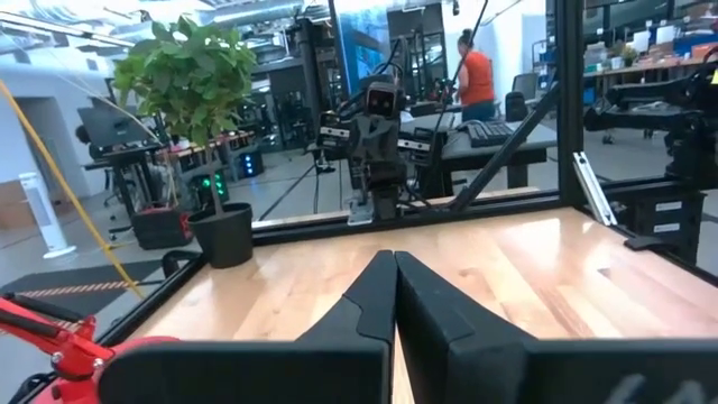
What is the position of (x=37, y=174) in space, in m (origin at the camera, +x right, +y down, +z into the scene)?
(-3.666, -0.350, 4.065)

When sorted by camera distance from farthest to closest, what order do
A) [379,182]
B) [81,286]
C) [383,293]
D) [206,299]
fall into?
1. [81,286]
2. [379,182]
3. [206,299]
4. [383,293]

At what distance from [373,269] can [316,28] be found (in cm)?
123.9

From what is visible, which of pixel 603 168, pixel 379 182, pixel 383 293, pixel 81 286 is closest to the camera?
pixel 383 293

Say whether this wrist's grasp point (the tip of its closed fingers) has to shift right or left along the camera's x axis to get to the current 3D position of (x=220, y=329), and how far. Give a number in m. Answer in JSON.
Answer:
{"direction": "left", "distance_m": 0.195}

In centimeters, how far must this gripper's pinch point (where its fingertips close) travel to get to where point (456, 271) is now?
44.2

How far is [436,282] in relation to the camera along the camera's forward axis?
0.273 ft

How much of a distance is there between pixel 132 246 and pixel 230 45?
13.352ft

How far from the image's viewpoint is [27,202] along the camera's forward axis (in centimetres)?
417.4

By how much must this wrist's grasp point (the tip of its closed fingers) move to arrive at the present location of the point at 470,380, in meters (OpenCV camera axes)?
(0.005, 0.006, -0.059)

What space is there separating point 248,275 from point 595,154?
4484 mm

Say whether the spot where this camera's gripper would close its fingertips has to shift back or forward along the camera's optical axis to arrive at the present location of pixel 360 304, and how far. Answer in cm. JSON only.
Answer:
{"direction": "back", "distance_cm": 3.8}

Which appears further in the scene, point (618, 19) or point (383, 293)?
point (618, 19)

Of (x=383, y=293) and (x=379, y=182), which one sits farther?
(x=379, y=182)

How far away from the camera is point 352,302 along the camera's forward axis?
0.238 ft

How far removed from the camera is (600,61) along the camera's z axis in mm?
4247

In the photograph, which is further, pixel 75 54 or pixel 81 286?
pixel 75 54

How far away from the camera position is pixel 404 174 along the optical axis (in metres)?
0.71

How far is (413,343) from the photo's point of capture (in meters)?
0.08

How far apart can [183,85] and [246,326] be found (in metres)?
0.37

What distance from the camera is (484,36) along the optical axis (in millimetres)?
4087

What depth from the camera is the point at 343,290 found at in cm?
52.6

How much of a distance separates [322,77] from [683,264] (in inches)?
41.16

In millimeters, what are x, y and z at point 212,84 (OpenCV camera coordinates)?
(-234, -190, 568)

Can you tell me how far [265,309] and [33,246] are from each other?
5605 mm

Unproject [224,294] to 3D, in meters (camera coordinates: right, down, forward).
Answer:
(-0.215, 0.140, 0.570)

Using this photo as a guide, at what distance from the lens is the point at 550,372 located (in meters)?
0.04
